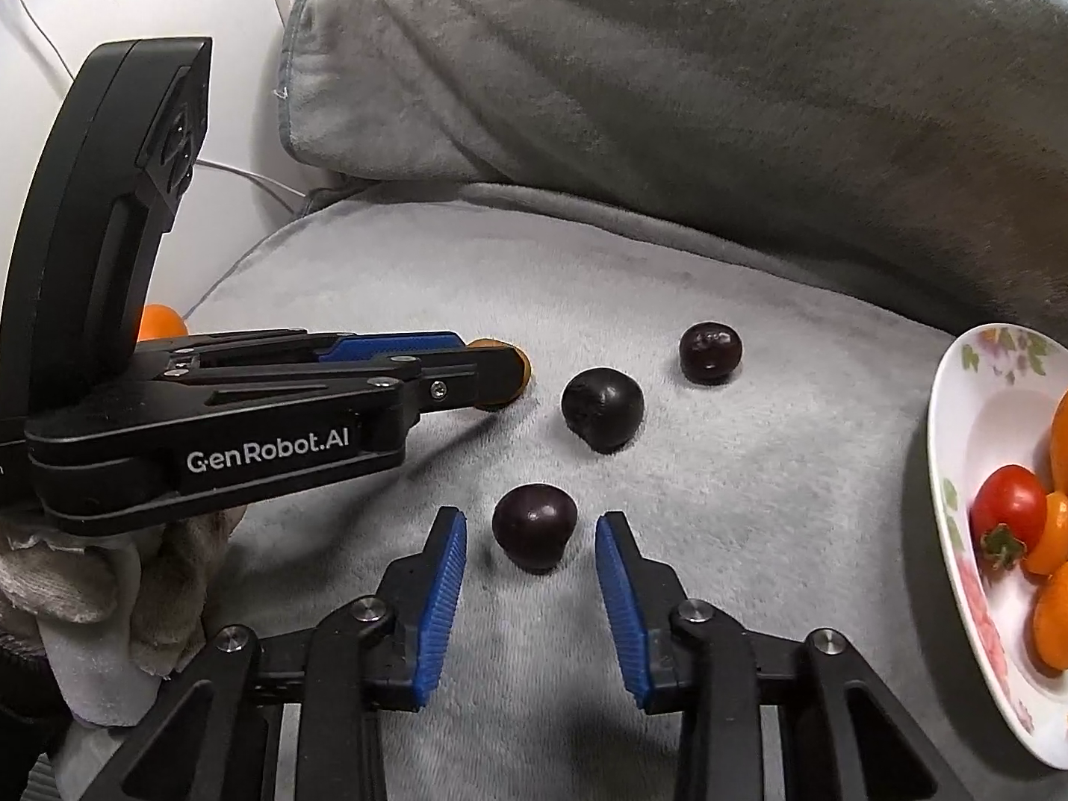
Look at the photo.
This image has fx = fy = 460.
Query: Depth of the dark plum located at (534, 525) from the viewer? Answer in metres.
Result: 0.123 m
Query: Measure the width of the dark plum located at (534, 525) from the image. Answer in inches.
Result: 0.9 in
